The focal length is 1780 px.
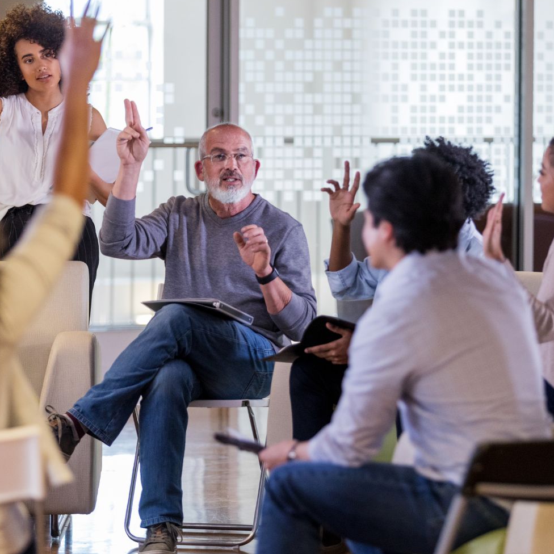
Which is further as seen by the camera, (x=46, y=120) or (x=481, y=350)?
(x=46, y=120)

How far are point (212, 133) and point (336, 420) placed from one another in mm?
3390

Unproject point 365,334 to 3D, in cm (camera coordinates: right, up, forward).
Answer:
(15, -10, 294)

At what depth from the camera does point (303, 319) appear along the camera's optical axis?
559 centimetres

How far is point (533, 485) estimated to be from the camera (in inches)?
99.5

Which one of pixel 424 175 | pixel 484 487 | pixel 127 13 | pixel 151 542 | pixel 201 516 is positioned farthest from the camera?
pixel 127 13

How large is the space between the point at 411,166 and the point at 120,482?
4.03 metres

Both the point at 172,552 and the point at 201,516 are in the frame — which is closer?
the point at 172,552

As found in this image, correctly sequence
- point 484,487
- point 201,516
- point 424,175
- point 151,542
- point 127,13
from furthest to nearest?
point 127,13 → point 201,516 → point 151,542 → point 424,175 → point 484,487

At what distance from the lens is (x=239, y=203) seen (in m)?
6.13

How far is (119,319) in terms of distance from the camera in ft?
34.6

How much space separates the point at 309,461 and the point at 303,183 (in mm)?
7466

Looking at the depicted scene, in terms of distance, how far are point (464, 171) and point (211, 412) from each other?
508 cm

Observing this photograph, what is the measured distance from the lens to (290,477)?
3.03 m

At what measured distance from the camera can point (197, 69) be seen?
10.3 metres

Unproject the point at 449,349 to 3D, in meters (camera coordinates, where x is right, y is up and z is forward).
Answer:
(0.28, -0.12, 2.87)

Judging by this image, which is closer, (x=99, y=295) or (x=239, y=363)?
(x=239, y=363)

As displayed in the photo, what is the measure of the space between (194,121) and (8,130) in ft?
12.0

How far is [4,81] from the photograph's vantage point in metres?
6.82

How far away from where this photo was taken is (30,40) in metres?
6.76

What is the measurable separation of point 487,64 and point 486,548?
25.9 ft

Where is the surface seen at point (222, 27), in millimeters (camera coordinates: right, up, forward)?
(-316, 1437, 10229)

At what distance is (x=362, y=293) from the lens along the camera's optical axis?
5586mm
